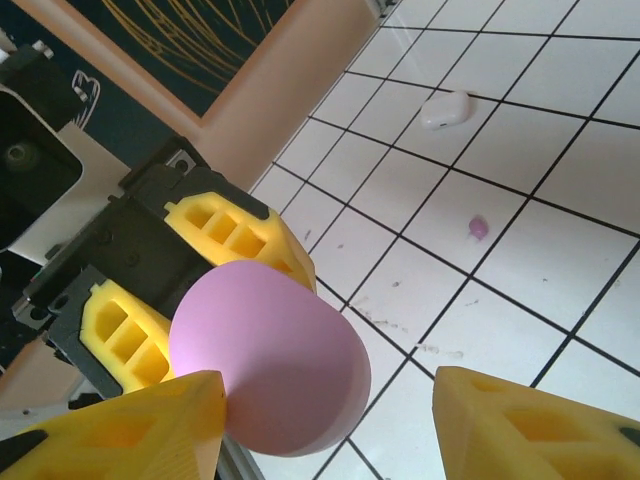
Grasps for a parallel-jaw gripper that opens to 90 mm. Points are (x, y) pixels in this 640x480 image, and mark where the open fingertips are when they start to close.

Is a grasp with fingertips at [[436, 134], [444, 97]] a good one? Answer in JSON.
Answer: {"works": true}

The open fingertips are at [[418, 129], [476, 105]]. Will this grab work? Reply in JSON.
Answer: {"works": true}

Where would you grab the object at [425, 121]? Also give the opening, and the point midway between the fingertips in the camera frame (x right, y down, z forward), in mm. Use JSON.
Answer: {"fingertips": [[412, 121], [482, 107]], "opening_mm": 90, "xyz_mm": [160, -164, 498]}

